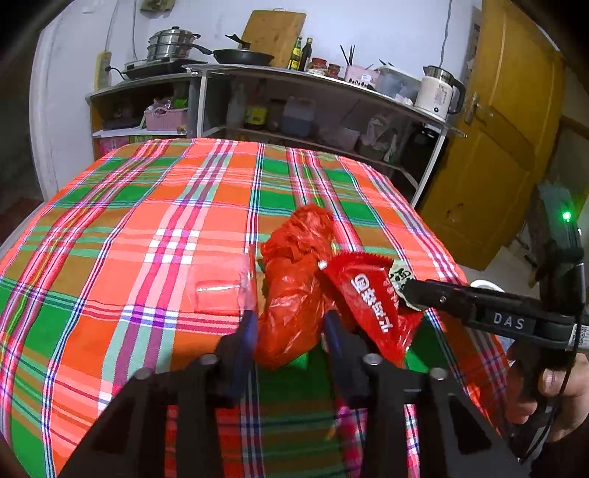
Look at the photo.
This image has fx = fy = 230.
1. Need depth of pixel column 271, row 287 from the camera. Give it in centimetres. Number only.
12.4
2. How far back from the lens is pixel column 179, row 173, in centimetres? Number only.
27.5
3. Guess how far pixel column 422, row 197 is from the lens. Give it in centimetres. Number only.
104.4
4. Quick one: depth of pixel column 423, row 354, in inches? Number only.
5.7
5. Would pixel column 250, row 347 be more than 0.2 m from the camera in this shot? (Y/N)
N
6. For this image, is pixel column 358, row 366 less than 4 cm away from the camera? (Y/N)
N
